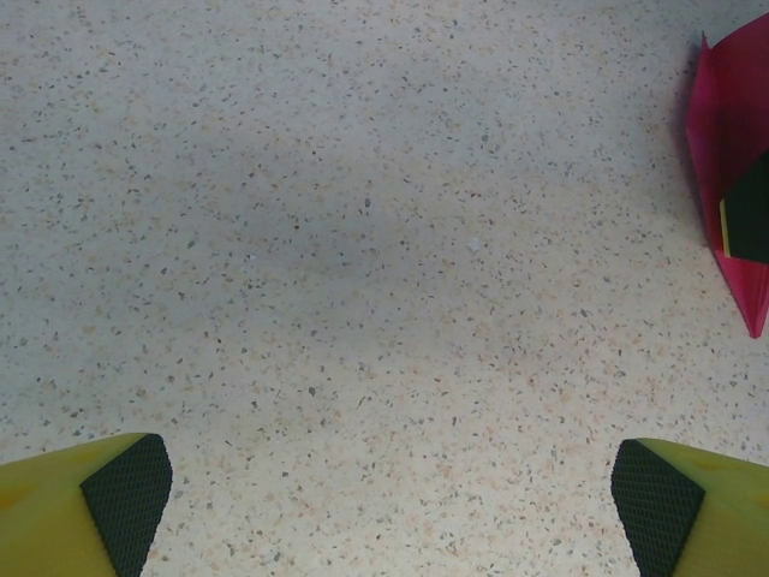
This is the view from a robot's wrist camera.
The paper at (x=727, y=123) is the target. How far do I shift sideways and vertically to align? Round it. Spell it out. Twenty-two centimetres to the right, then three centimetres up
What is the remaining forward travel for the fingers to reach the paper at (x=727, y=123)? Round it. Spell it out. Twenty-five centimetres
